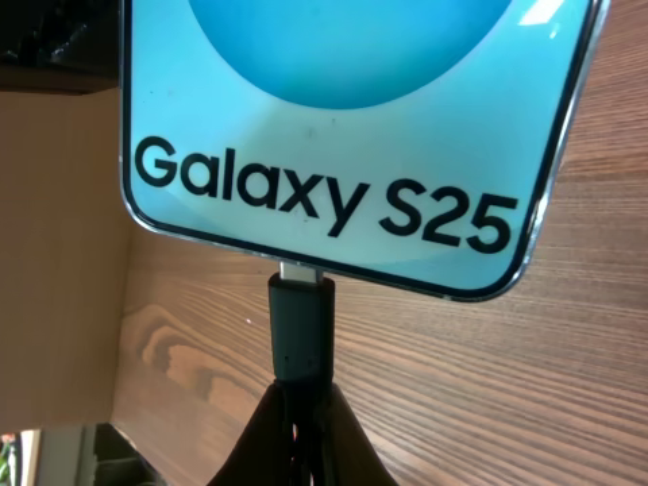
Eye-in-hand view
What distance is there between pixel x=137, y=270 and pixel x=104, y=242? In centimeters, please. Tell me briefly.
Somewhere around 7.8 cm.

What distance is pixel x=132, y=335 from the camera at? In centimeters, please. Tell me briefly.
That's 75.4 cm.

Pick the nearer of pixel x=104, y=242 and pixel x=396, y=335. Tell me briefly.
Pixel x=396, y=335 is nearer the lens.

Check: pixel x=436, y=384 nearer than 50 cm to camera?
Yep

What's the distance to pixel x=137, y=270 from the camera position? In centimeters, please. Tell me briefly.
It's about 76.6 cm away.

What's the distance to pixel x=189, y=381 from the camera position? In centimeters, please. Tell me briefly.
59.9 cm.

